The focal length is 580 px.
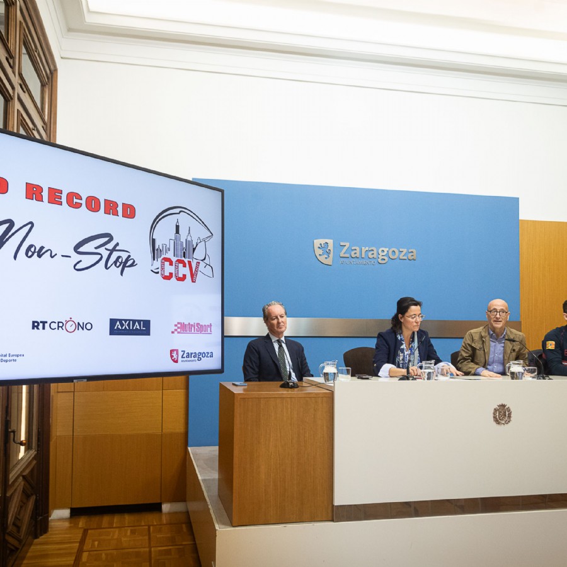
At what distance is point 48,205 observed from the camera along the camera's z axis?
2.04 m

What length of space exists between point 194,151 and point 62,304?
2931 millimetres

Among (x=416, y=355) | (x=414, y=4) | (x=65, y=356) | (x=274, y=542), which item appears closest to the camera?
(x=65, y=356)

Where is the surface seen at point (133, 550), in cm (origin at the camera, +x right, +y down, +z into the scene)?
(-93, 166, 359)

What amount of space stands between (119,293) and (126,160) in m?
2.69

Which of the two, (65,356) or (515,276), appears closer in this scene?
(65,356)

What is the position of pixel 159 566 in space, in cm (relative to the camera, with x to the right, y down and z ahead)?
(-71, 162, 331)

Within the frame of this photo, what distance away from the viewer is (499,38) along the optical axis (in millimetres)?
5223

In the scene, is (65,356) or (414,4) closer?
(65,356)

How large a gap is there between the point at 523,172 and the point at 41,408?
455 cm

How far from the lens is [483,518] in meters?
2.84

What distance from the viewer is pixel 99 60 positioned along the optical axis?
4613 mm

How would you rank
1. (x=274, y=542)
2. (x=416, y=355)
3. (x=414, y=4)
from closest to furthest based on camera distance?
(x=274, y=542)
(x=416, y=355)
(x=414, y=4)

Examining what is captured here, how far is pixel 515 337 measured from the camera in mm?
3977

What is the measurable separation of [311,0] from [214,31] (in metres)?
0.82

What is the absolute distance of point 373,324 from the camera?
4949 mm

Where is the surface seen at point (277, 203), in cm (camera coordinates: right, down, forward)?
(-5, -67, 482)

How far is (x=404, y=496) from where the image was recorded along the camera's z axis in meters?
2.78

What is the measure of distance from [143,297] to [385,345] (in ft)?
6.80

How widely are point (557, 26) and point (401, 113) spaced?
4.96 feet

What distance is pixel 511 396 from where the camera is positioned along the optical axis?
2953 millimetres

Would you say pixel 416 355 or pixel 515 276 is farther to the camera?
pixel 515 276

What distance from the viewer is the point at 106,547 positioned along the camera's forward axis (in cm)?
365
